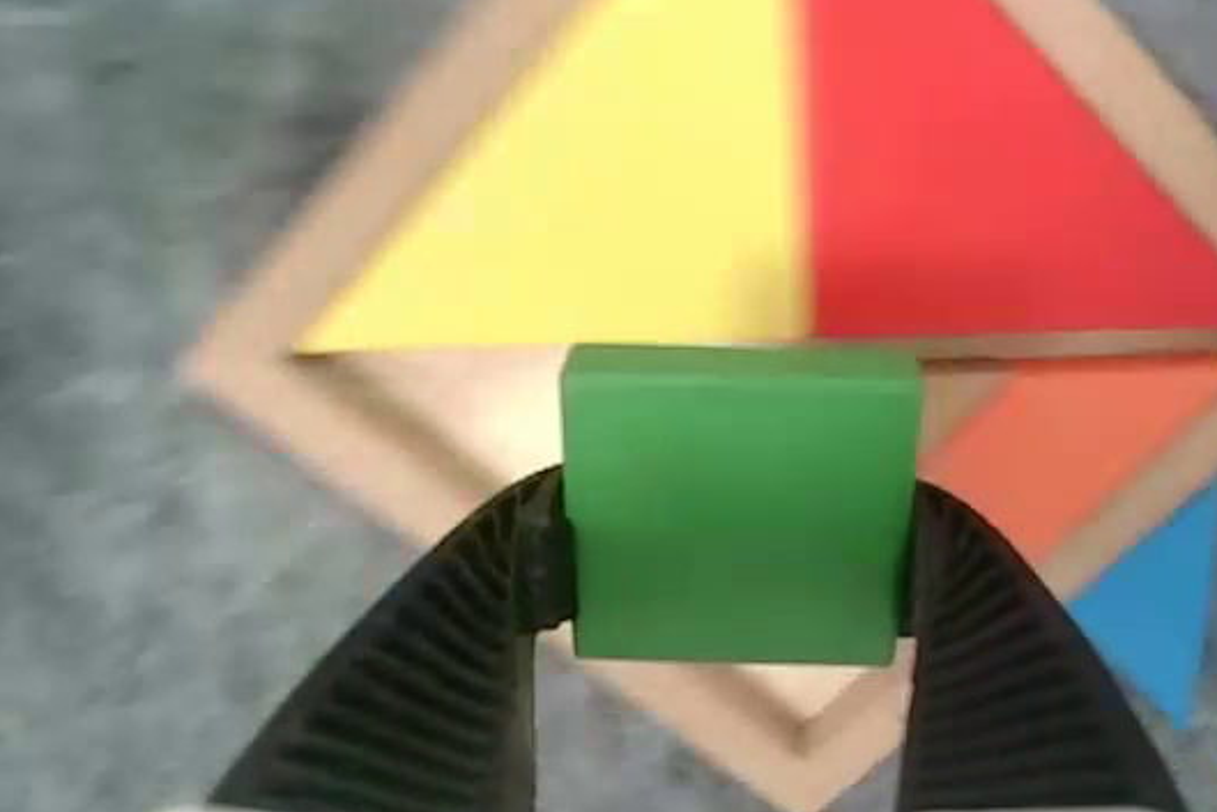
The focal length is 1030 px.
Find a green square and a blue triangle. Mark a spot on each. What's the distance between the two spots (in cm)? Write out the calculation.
Green square: pixel (739, 481), depth ≈ 11.5 cm
Blue triangle: pixel (1149, 606), depth ≈ 17.2 cm
Offset in the image plane ≈ 7.2 cm
Depth offset = 17.2 − 11.5 = 5.7 cm
Distance = √(offset in the image plane² + depth offset²) = √(7.2² + 5.7²) = 9.2 cm
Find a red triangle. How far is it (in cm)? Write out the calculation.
Location: (978, 205)
Opposite edges: (812, 261), (1040, 57)
Size in the image = √((1040 − 812)² + (261 − 57)²) = 306 px
Physical size ≈ 4.2 cm
Distance = focal length × physical size / size in the image = 1030 × 4.2 / 306 = 14.1 cm
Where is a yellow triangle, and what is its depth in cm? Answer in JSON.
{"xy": [622, 205], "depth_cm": 14.7}
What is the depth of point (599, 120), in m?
0.143
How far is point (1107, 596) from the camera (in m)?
0.171
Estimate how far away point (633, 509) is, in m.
0.117
